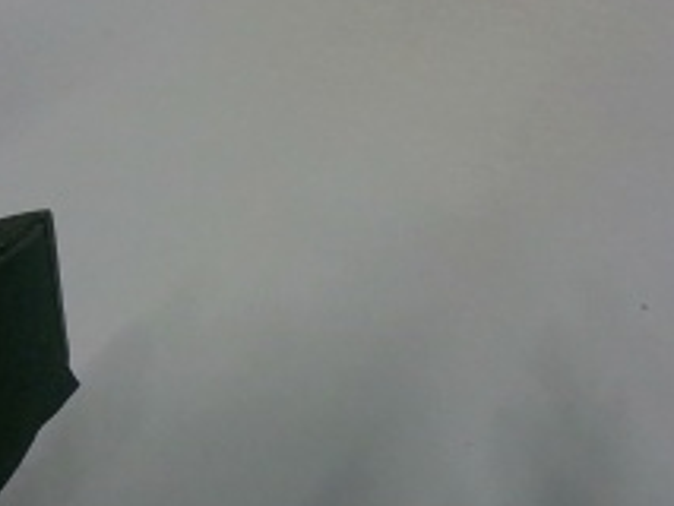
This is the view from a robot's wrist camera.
(1) is the camera less than 10 in away from pixel (428, 434)
Solution: yep
(2) is the camera less than 20 in away from pixel (295, 55)
Solution: yep
(3) is the camera less than 4 in away from pixel (346, 292)
Solution: nope
(4) is the camera less than 10 in away from pixel (612, 147)
Solution: yep
